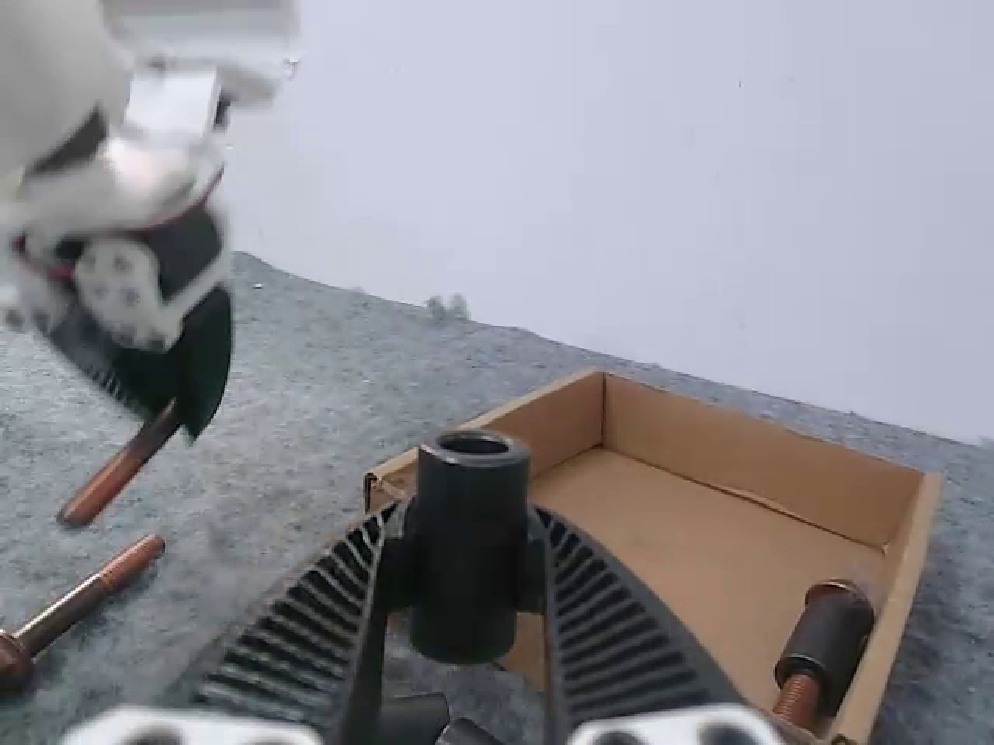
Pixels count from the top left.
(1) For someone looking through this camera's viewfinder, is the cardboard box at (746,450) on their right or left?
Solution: Right.
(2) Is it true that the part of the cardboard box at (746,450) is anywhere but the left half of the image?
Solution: Yes.
